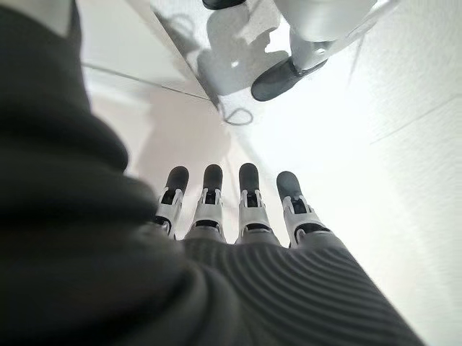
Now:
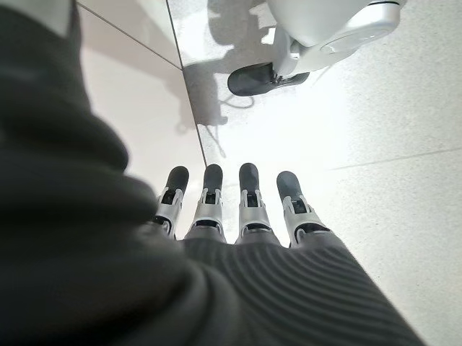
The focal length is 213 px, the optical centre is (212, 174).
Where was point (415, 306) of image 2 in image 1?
out of view
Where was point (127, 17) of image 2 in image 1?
[165, 76]
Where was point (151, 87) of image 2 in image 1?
[202, 125]
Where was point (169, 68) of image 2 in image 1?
[203, 102]
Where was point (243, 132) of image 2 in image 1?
[283, 132]
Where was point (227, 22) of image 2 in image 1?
[232, 41]
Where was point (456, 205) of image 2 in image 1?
out of view
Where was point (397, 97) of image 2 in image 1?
[428, 40]
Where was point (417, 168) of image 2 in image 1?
out of view
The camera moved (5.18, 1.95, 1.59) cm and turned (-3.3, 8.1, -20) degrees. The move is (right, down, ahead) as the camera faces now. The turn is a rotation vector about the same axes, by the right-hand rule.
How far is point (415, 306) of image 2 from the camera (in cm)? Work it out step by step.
In image 1: out of view, so can't triangulate
Estimated depth ≈ 51.3 cm
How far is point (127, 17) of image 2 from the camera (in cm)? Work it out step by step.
In image 1: (165, 76)
Lens distortion: small
Without the rotation = (165, 76) rotated by (3.3, -8.1, 20) degrees = (172, 41)
Shift in x = 172 - 127 = 45 px
Pixels from centre = 172 - 212 = -40 px
Depth = (focal length * move right - pixels from centre * move ahead) / shift = (213 * 5.18 - (-40) * 1.59) / 45 = (1103.34 - (-63.6)) / 45 = 1166.94 / 45 = 25.9 cm
